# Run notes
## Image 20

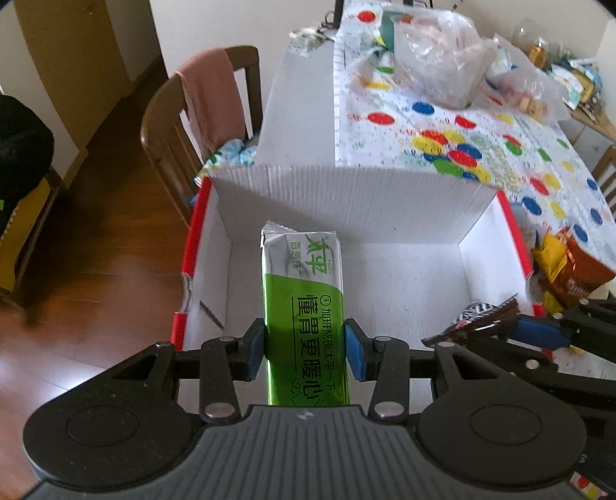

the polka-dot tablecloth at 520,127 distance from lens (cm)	47.0
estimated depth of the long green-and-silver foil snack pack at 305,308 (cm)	12.7
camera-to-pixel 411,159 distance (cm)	38.4
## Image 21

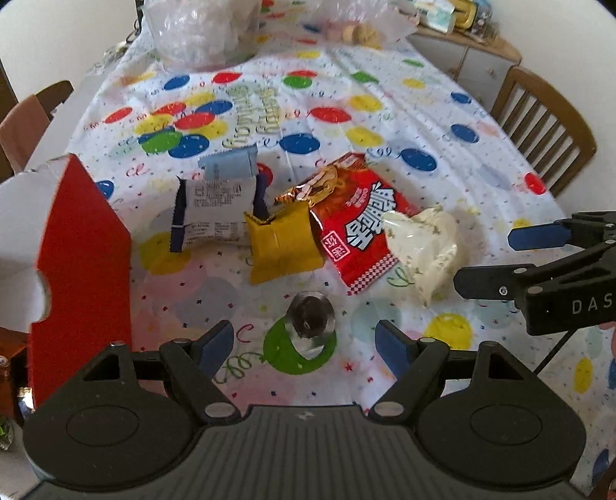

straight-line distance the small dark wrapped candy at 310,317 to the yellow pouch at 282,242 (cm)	5.8
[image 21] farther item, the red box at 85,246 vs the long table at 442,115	long table
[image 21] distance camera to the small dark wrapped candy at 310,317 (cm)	20.5
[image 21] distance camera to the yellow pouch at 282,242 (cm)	21.0
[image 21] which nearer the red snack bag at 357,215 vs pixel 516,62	red snack bag at 357,215
